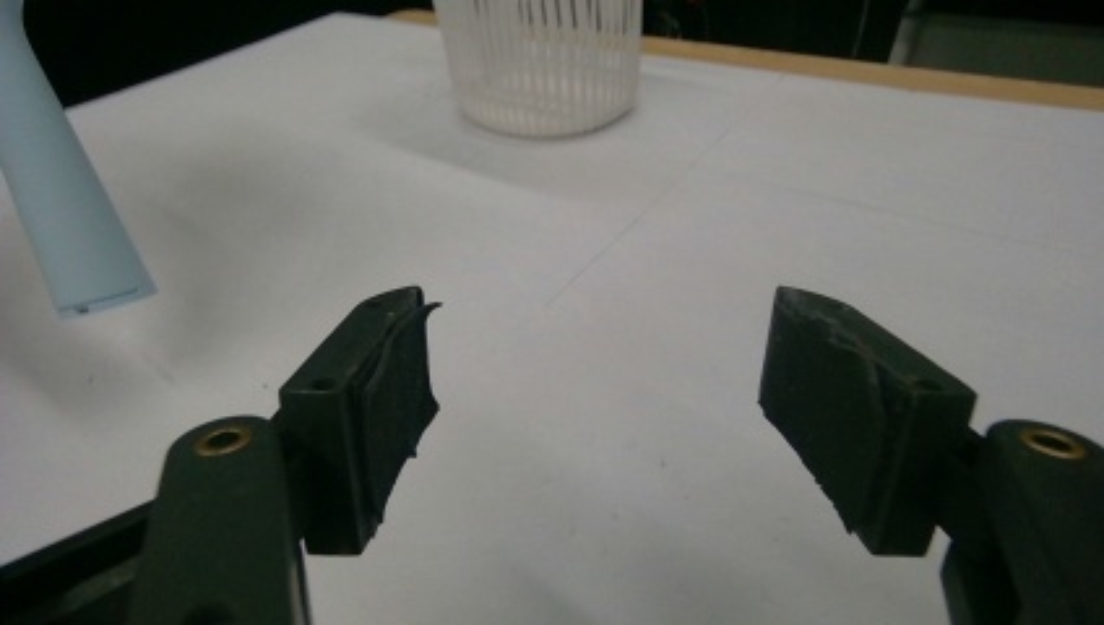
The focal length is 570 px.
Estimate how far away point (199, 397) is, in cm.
21.5
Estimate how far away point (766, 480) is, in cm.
17.2
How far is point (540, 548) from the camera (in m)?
0.16
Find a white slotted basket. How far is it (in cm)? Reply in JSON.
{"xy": [542, 53], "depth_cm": 30.9}
